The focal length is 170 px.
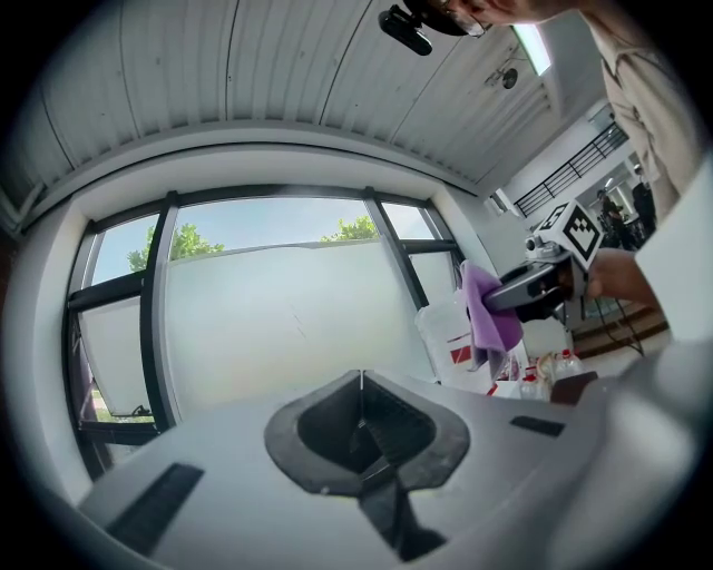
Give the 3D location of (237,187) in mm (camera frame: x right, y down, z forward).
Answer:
(-922, -750, 1027)

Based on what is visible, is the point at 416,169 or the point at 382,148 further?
the point at 416,169

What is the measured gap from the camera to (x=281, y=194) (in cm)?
117.6

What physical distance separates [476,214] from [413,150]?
3.742 ft

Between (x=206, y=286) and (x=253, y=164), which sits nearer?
(x=206, y=286)

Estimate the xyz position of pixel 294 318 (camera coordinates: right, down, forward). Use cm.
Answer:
(-36.3, 19.8, 92.5)

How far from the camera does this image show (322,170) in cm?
119.0

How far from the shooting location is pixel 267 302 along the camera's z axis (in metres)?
0.90

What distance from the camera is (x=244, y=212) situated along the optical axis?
1.05m

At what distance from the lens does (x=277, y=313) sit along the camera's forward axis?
2.955 ft

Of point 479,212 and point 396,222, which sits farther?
point 479,212

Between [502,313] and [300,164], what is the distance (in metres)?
1.44

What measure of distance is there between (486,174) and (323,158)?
8.875 ft

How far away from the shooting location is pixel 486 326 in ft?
0.61

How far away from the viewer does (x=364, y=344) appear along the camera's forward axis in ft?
3.38

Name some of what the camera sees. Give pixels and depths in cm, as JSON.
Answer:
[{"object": "cloth", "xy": [489, 317], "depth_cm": 18.8}]

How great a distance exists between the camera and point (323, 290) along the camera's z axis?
3.465 feet

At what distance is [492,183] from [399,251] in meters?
2.43
